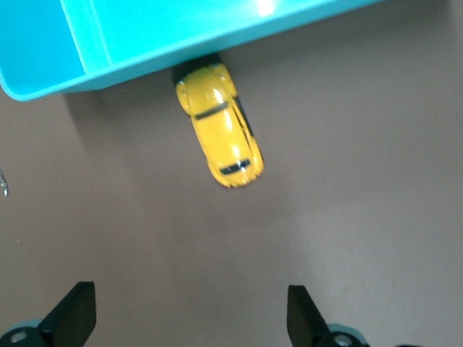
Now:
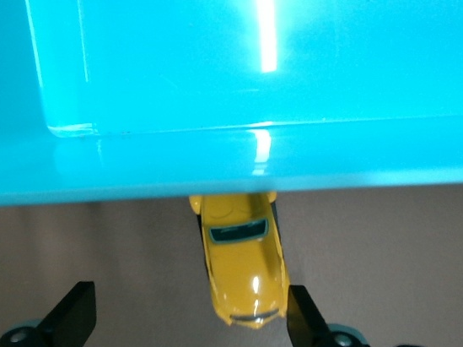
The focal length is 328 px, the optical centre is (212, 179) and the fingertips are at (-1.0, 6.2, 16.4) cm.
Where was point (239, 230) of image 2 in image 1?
[212, 110]
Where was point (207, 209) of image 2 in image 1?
[190, 106]
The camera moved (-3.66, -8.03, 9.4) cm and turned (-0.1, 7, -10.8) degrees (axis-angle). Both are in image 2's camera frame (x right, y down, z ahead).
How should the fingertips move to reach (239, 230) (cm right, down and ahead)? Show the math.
Same point in image 1: (212, 110)
Lens distortion: small
Corrected for the turn = (212, 110) rotated by (0.1, -7, 10.8) degrees = (185, 107)
Shift in y = 107 - 230 = -123 px
Pixels from centre = 107 - 179 = -72 px
Depth = (focal length × move down - pixels from centre × move ahead) / shift = (328 × (-8.03) - (-72) × 9.4) / (-123) = (-2633.84 - (-676.8)) / (-123) = -1957.04 / (-123) = 15.9 cm
Right of the camera = (x - centre x) × depth / focal length = (239 - 212) × 15.9 / 328 = 1.3 cm
Down from the camera = (y - centre y) × depth / focal length = (230 - 179) × 15.9 / 328 = 2.5 cm
From the fingertips = (right, down, depth) - fingertips = (1.3, 2.5, 15.9) - (-1.0, 6.2, 16.4) = (2.3, -3.7, -0.5) cm
Is that point where the fingertips would close? no
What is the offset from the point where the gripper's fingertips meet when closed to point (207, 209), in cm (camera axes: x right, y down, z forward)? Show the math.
Same point in image 1: (190, 106)
Lens distortion: small
Corrected for the turn = (190, 106) rotated by (0.1, -7, 10.8) degrees = (164, 98)
Shift in y = 98 - 209 = -111 px
Pixels from centre = 98 - 179 = -81 px
Depth = (focal length × move down - pixels from centre × move ahead) / shift = (328 × (-8.03) - (-81) × 9.4) / (-111) = (-2633.84 - (-761.4)) / (-111) = -1872.44 / (-111) = 16.9 cm
Right of the camera = (x - centre x) × depth / focal length = (207 - 212) × 16.9 / 328 = -0.3 cm
Down from the camera = (y - centre y) × depth / focal length = (209 - 179) × 16.9 / 328 = 1.5 cm
From the fingertips = (right, down, depth) - fingertips = (-0.3, 1.5, 16.9) - (-1.0, 6.2, 16.4) = (0.7, -4.7, 0.5) cm
Is that point where the fingertips would close? no
